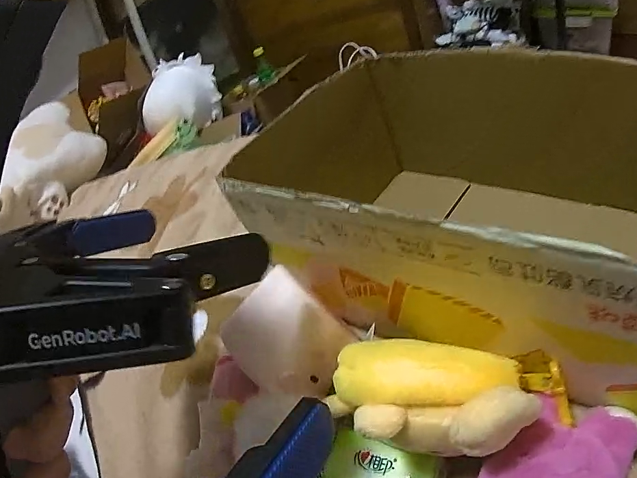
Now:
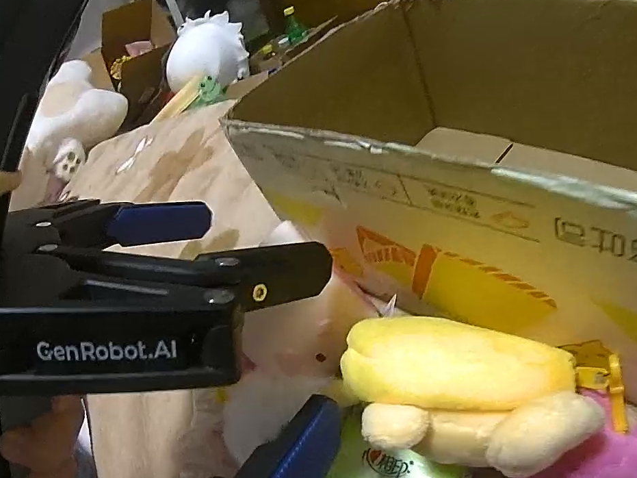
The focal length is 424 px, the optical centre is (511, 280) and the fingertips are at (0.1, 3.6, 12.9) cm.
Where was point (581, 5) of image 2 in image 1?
[522, 61]
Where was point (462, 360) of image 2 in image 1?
[426, 367]
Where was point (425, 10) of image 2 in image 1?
[387, 69]
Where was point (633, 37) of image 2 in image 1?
[569, 87]
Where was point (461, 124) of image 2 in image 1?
[424, 169]
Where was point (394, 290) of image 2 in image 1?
[372, 319]
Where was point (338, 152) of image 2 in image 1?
[323, 210]
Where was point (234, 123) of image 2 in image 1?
[230, 182]
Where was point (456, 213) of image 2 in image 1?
[417, 256]
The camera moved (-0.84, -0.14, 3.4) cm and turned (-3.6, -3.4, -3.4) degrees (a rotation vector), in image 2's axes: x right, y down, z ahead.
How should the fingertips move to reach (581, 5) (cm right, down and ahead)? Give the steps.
Same point in image 1: (522, 61)
Lens distortion: too large to triangulate
Depth: about 17.4 cm
Right of the camera: about 3.4 cm
Down from the camera: about -13.5 cm
Offset = (right, down, depth) - fingertips = (3.4, -13.5, 17.4) - (0.1, 3.6, 12.9) = (3.3, -17.1, 4.5) cm
If I closed now, would that point be between the fingertips? no
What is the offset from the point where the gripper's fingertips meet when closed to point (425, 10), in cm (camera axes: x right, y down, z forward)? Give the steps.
Same point in image 1: (387, 69)
Lens distortion: too large to triangulate
Depth: about 21.3 cm
Right of the camera: about -5.1 cm
Down from the camera: about -16.2 cm
Offset = (right, down, depth) - fingertips = (-5.1, -16.2, 21.3) - (0.1, 3.6, 12.9) = (-5.2, -19.8, 8.4) cm
If I closed now, would that point be between the fingertips? no
